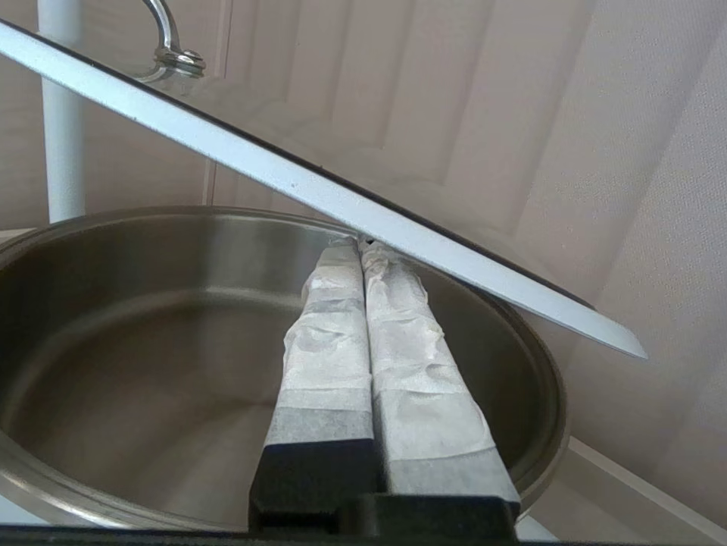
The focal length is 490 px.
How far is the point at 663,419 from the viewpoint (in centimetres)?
34.6

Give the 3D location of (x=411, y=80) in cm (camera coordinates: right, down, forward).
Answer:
(4.4, -17.9, 45.7)

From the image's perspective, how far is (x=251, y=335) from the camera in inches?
15.51

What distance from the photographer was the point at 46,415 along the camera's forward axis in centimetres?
27.3

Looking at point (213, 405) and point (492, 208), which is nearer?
point (213, 405)

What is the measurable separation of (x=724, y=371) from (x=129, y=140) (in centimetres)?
62.2

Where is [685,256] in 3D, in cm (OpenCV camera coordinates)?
(20.7, -1.0, 33.0)

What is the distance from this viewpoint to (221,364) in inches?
14.26

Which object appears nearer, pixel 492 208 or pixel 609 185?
pixel 609 185

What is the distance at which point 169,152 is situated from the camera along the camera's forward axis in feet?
2.054

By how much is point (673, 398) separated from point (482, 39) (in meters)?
0.305

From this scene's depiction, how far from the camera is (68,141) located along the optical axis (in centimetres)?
42.5

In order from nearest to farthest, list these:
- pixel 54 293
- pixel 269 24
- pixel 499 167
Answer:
pixel 54 293
pixel 499 167
pixel 269 24

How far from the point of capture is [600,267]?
1.194 ft

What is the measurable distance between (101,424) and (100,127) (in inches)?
15.93

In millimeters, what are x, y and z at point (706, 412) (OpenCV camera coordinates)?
(220, 90, 329)

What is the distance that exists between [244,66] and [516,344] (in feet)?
1.663

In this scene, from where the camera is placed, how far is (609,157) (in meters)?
0.354

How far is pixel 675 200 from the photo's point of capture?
0.331 m

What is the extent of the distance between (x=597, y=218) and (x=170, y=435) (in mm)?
329

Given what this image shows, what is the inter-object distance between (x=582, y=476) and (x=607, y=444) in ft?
0.104

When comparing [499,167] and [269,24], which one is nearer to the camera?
[499,167]

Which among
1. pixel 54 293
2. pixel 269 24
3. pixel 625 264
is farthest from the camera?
pixel 269 24
